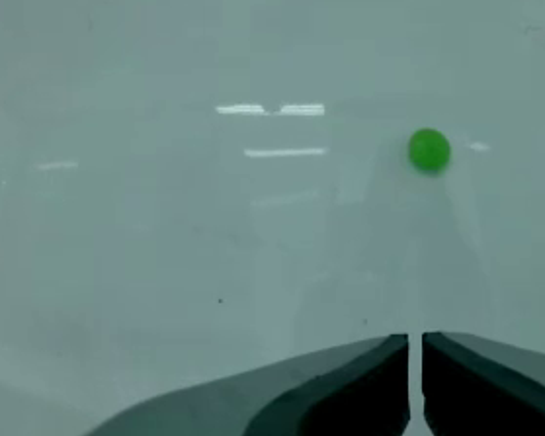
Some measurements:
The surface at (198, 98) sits 21.1 centimeters from the camera.
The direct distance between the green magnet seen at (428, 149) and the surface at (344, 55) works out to 10.1 centimeters.
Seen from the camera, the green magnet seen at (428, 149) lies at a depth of 16.8 centimeters.
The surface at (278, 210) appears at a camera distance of 18.1 centimeters.
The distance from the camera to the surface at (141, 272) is 18.7 centimeters.
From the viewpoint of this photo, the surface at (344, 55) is 20.4 centimeters away.
